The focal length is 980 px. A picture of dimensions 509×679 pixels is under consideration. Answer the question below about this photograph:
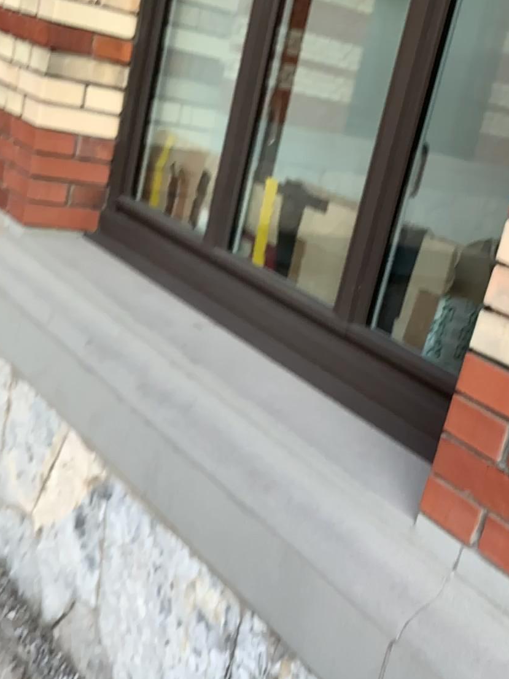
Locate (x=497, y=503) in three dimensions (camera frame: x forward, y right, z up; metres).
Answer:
(1.44, 0.36, -0.24)

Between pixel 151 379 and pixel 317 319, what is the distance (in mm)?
384

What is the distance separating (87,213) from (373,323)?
111 centimetres

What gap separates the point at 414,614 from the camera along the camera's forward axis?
4.84 feet

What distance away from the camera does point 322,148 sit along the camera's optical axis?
293 cm

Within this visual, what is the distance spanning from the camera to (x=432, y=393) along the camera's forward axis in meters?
1.93

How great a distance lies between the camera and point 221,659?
1.86 meters

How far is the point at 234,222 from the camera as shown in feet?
8.43

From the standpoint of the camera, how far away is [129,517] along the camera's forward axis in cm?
213

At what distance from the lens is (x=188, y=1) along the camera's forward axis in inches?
115

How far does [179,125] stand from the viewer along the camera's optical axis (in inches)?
121

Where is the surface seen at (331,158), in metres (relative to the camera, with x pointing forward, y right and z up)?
(2.93, 0.23, 0.54)

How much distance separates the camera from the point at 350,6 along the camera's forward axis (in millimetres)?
2884

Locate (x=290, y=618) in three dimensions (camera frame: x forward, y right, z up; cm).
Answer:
(167, 6, -47)
